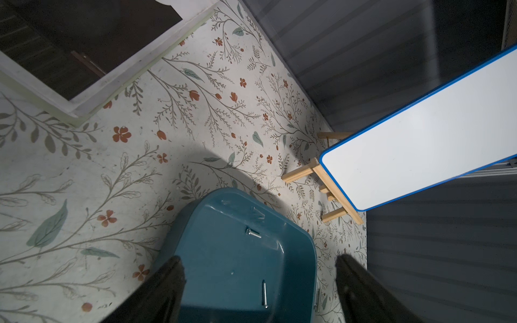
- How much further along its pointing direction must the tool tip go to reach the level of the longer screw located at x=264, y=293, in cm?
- About 10.6 cm along the axis.
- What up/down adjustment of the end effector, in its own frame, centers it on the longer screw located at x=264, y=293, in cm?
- It's 21.8 cm down.
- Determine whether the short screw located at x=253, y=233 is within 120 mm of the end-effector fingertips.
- no
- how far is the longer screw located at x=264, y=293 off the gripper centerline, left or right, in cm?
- 1.1 cm right or so.
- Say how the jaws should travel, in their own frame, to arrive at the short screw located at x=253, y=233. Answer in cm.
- It's 0.7 cm left, 14.0 cm down and 14.7 cm forward.
